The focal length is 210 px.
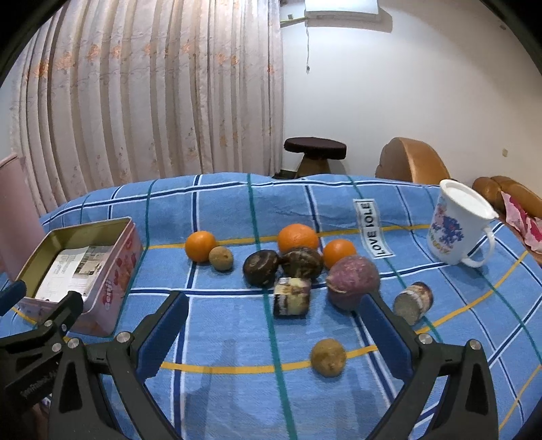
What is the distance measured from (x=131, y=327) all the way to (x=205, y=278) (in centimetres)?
9.7

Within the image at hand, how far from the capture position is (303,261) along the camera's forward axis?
0.191 meters

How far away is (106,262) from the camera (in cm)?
15.6

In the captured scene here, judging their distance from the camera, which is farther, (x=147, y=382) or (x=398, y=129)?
(x=398, y=129)

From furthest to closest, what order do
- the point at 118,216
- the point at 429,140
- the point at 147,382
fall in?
the point at 429,140, the point at 118,216, the point at 147,382

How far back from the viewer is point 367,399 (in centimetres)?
10.4

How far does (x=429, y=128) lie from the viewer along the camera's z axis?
1.612 metres

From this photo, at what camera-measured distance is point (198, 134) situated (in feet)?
4.015

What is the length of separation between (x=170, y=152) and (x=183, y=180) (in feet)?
3.425

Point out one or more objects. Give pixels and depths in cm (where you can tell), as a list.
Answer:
- small can (414, 303): 14.6 cm
- white printed mug (457, 230)

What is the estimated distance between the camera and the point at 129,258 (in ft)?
0.668

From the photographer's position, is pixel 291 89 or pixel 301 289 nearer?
pixel 301 289

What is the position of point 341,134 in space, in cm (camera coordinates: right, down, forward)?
(76.6, -110.9, 207.3)

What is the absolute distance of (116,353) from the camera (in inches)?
1.95

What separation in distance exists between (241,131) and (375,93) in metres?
1.516

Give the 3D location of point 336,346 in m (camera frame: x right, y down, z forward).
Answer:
(0.045, 0.081, 0.127)

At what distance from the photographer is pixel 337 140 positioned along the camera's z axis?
2.126m

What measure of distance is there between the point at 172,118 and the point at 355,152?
191.4cm
